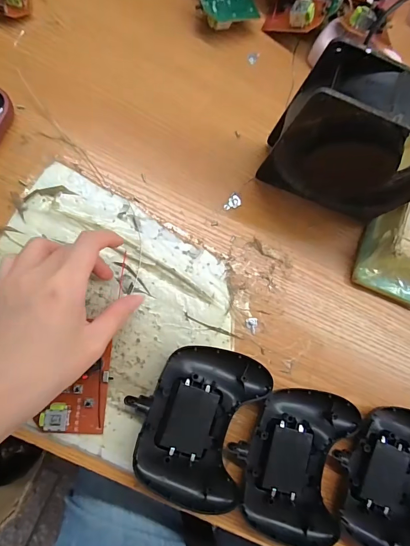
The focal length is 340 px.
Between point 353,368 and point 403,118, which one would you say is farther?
point 353,368

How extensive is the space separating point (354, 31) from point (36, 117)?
298 mm

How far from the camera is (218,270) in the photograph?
30.2cm

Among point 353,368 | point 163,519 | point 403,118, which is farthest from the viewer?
point 163,519

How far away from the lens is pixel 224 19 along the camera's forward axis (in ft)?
1.104

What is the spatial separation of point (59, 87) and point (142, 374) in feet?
0.854

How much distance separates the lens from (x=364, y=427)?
282 mm

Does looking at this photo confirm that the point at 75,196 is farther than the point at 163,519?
No

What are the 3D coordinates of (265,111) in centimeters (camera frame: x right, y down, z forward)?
(5.6, -15.2, 34.2)

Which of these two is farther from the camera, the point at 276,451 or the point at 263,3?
the point at 263,3

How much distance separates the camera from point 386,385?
12.47 inches

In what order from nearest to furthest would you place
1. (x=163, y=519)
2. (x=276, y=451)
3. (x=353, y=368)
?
(x=276, y=451)
(x=353, y=368)
(x=163, y=519)

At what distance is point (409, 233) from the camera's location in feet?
0.997

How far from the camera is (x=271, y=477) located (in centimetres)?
26.4

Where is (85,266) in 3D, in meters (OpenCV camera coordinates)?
(-0.078, -0.004, 0.214)

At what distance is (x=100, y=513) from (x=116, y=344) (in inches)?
9.28

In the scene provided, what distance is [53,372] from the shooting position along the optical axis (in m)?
0.199

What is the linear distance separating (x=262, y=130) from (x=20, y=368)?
0.290 metres

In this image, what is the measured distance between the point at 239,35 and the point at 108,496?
0.513m

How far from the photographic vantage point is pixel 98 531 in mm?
339

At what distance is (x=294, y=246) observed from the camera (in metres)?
0.325

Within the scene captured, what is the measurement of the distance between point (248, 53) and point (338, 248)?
0.695ft

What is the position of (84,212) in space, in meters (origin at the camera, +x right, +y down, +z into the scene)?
(-0.103, -0.051, 0.289)
